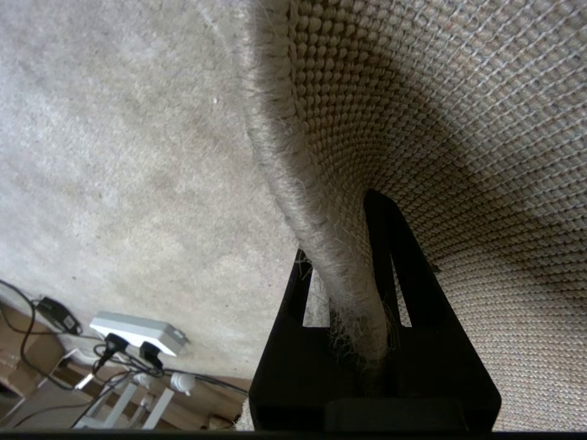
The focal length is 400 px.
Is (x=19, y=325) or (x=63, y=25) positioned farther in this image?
(x=19, y=325)

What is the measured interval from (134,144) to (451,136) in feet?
0.765

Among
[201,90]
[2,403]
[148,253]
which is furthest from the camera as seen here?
[2,403]

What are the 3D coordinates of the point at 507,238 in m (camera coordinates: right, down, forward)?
(0.090, 0.008, 0.162)

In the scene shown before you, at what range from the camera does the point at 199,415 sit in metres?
1.252

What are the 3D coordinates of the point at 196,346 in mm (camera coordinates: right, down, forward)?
(-162, 210, 661)

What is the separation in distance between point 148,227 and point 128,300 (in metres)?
0.269

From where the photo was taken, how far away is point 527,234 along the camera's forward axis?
156 millimetres

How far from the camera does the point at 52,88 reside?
0.931 feet

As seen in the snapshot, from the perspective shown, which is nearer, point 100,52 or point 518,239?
point 518,239

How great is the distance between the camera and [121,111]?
0.274m

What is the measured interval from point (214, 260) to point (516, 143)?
1.027 ft

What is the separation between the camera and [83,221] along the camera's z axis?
1.453ft

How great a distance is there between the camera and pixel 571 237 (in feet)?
0.476

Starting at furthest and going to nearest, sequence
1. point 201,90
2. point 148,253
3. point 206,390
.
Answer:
point 206,390, point 148,253, point 201,90

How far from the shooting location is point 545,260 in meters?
0.157

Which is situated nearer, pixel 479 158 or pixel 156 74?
pixel 479 158

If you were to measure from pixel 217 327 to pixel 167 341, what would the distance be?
125 mm

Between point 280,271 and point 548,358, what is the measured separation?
228 millimetres

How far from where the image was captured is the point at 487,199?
15.6 centimetres

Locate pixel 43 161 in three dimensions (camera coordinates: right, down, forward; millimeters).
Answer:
(-229, -53, 371)

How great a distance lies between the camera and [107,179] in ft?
1.156

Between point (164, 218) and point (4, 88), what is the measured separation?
0.495 ft
